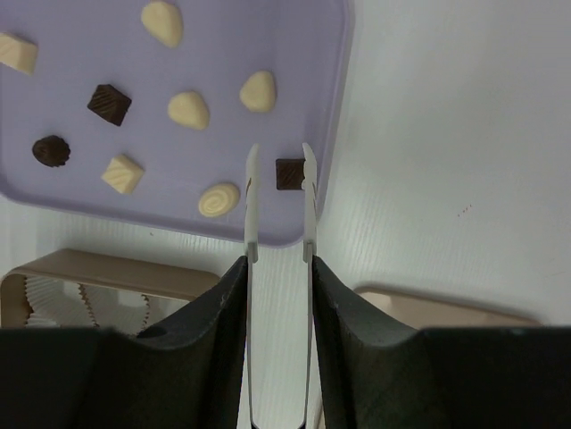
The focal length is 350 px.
Along the camera's left-right direction, which way would the cream heart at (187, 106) have to move to get farther from the dark square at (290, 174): right or left? Answer: left
Suppose someone pokes the cream heart so it slides left in the picture; does it go toward the centre or away from the centre of the frame? Answer: away from the centre
Which border of the frame, left or right, lies nearest the tray at (92, 44)? Answer: left
If you cropped rows off the bottom of the photo one at a time, which of the dark square or the cream heart would disappear first? Answer: the dark square
